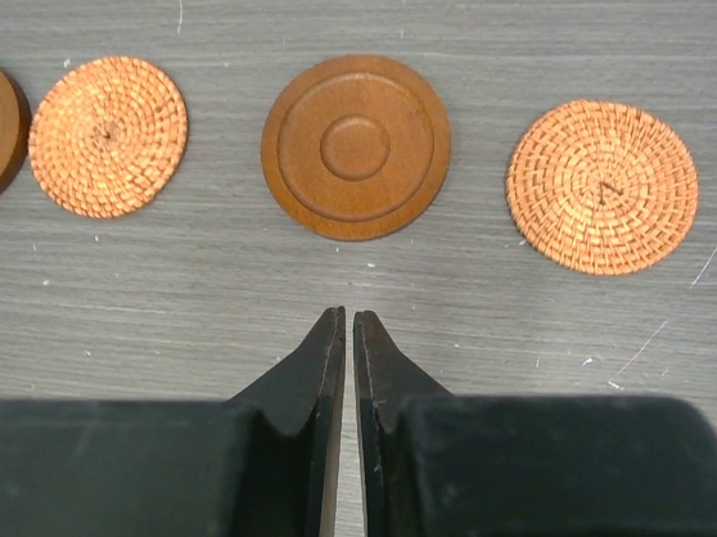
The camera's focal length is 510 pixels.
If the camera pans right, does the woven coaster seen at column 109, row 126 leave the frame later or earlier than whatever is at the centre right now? Earlier
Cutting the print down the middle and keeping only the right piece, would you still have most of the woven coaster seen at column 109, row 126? No
